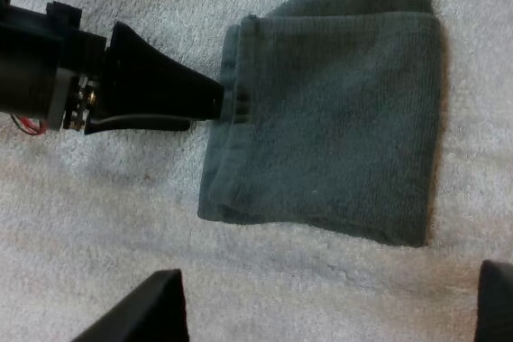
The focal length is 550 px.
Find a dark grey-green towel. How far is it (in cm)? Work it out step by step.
Pixel: (323, 137)
Edge pixels: (224, 84), (438, 113)
Apparent span = sqrt((438 - 224)^2 + (113 - 84)^2) = 216 px
Real span: about 14.7 cm
Distance = focal length * real span / apparent span = 550 * 14.7 / 216 = 37.4 cm
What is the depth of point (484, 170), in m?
0.324
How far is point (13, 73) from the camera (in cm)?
27.0
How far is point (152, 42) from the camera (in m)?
0.416
